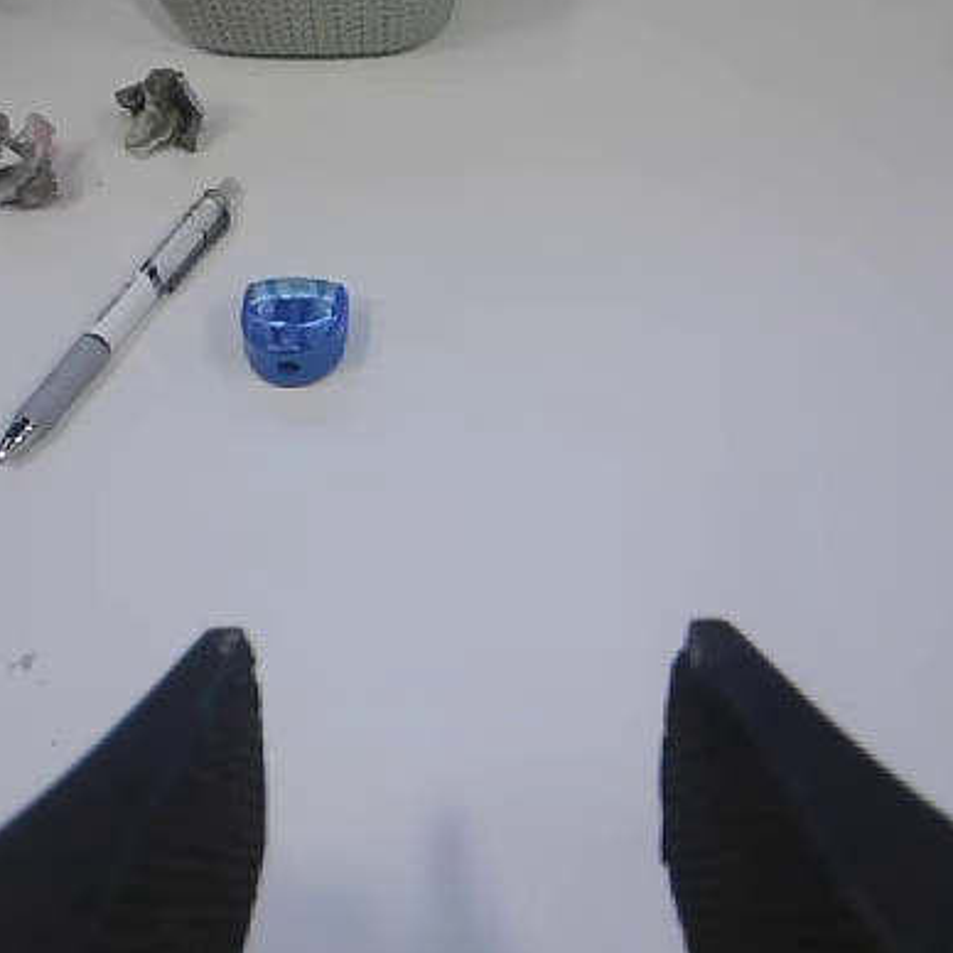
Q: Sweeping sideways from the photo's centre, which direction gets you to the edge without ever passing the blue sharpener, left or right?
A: right
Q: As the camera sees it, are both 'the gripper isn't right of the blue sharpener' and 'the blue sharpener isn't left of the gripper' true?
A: no
